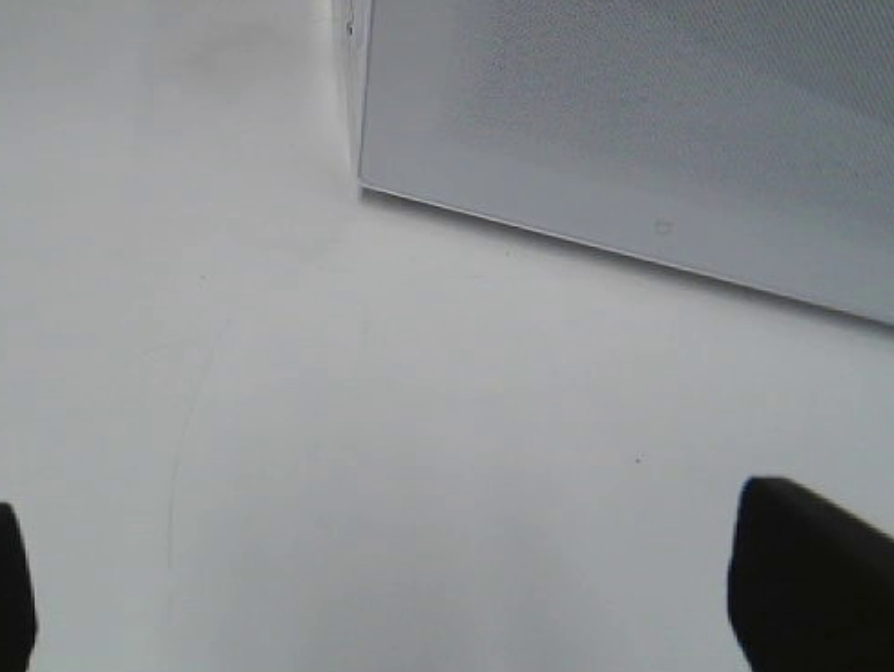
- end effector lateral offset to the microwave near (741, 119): Right: 17 cm
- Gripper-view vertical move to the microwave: Up
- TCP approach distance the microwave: 32 cm
